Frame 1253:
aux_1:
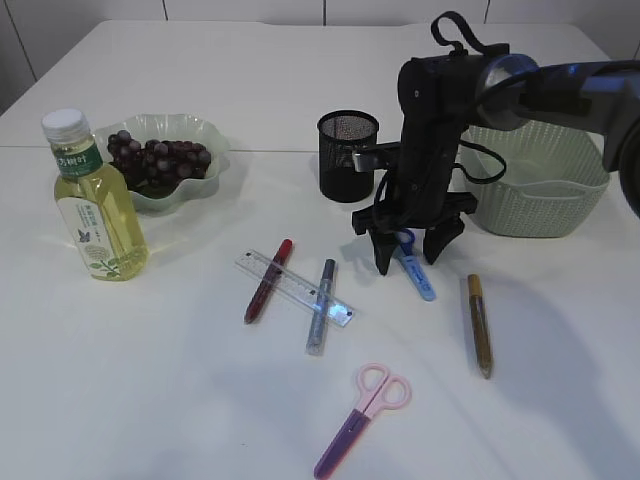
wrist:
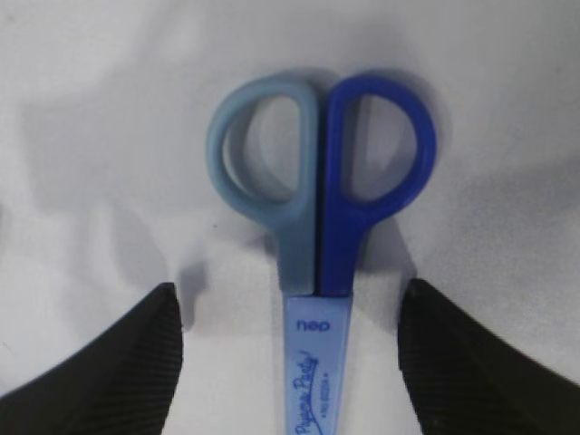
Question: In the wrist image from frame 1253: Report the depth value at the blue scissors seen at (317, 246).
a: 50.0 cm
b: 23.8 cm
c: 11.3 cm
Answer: c

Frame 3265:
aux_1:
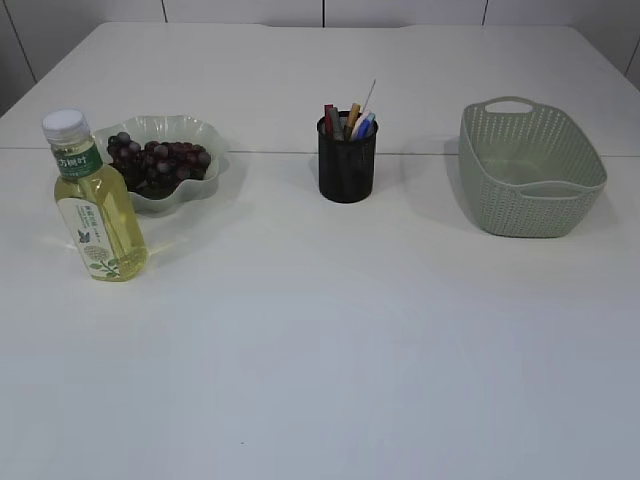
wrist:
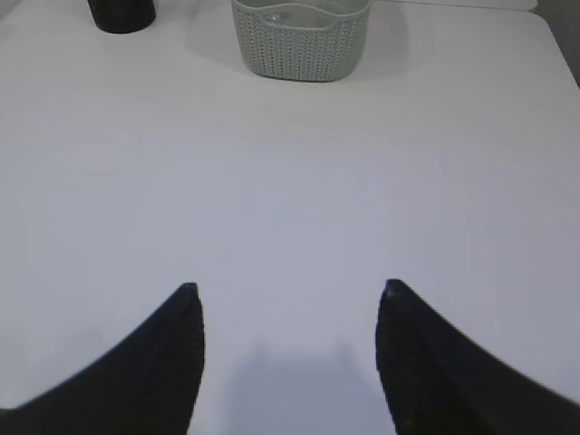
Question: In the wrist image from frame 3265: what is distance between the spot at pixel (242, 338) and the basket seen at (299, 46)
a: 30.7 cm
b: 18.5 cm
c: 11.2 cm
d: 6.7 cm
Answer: a

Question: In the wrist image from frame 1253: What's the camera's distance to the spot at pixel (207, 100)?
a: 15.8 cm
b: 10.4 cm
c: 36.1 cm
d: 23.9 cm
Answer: b

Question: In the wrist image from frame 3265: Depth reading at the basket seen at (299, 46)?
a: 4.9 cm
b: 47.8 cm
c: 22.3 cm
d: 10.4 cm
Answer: b

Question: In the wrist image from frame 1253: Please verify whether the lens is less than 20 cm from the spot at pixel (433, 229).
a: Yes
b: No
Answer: a

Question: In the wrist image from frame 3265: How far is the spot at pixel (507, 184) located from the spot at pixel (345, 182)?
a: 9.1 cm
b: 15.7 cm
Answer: b

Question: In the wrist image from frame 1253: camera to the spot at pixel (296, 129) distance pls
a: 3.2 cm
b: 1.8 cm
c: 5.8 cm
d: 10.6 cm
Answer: d

